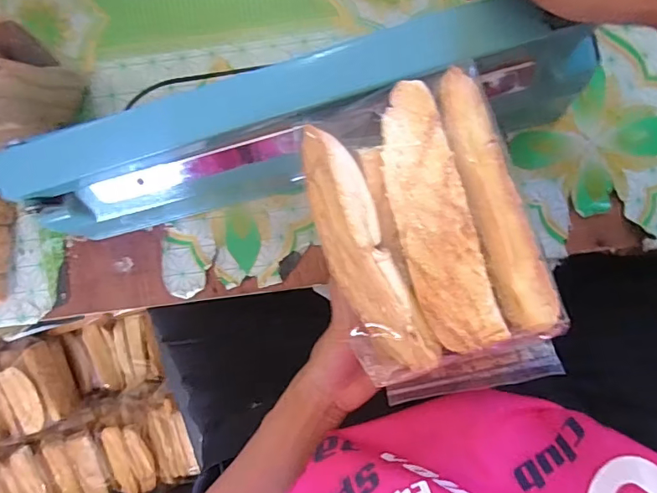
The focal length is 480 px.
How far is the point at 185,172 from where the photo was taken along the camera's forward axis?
0.374m

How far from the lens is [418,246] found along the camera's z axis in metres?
0.250

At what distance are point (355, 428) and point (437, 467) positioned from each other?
63 millimetres

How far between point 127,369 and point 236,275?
2.222ft

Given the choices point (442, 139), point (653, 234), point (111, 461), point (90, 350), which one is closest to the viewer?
point (442, 139)

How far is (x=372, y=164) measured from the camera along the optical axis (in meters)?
0.264

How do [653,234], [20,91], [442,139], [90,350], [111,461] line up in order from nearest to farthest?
[442,139] → [20,91] → [653,234] → [111,461] → [90,350]

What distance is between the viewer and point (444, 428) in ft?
1.141

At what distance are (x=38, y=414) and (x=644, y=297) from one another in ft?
3.150

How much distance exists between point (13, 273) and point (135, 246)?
11.2 centimetres

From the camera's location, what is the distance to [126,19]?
394 mm

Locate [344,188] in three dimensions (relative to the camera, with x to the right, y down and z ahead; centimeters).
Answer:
(0.8, -3.1, 25.8)

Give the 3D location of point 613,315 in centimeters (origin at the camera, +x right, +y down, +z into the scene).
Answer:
(27.8, 6.7, 46.9)

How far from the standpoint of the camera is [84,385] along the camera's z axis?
3.177 feet

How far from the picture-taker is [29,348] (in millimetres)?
877

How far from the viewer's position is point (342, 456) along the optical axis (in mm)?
329

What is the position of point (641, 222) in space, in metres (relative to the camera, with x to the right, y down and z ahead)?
(0.247, -0.019, 0.380)

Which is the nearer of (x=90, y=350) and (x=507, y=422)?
(x=507, y=422)

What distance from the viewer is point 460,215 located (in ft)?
0.797

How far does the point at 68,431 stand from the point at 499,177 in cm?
94.3

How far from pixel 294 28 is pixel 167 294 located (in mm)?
247

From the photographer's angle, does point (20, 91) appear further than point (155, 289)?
No
